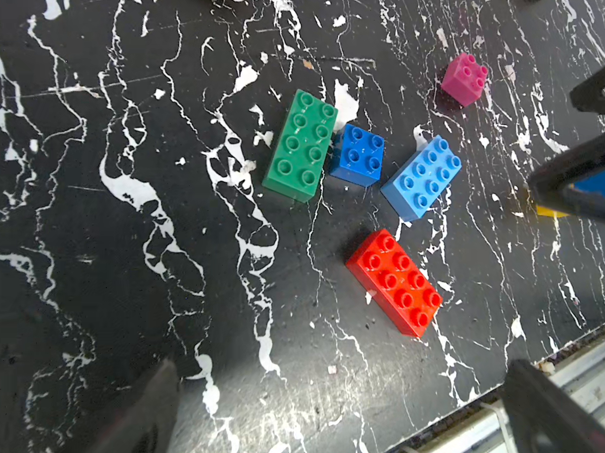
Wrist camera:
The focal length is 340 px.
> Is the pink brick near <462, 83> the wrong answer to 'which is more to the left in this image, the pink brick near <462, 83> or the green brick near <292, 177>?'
yes
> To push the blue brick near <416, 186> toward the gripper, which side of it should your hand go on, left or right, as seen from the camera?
right
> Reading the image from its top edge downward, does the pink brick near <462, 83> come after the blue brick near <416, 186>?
no
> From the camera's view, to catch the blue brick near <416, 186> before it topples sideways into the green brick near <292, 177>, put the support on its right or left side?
left
